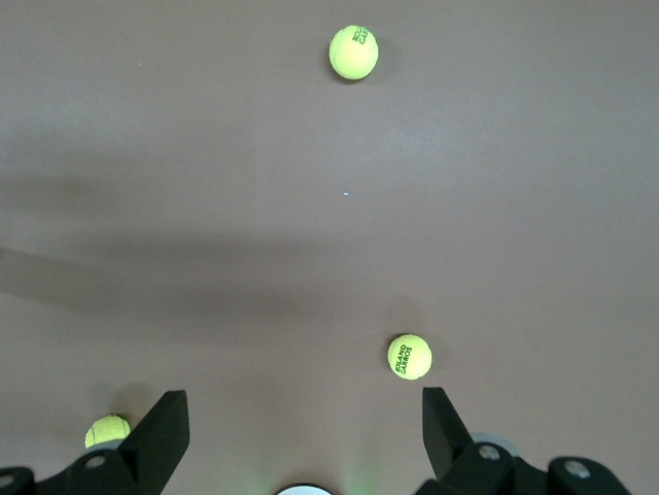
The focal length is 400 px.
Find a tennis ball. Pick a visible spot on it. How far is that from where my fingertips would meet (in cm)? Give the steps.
Where the fingertips would meet: at (305, 394), depth ≈ 16.4 cm
Tennis ball: at (353, 46), depth ≈ 52.9 cm
Forward = object depth - fingertip depth = 52.9 - 16.4 = 36.5 cm
Right of the fingertips ≈ 4.0 cm
Down from the fingertips ≈ -32.9 cm
Straight-line distance = √(forward² + right² + down²) = √(36.5² + 4.0² + (-32.9)²) = 49.3 cm
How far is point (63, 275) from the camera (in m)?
0.652
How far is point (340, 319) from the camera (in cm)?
65.7
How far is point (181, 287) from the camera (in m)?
0.652
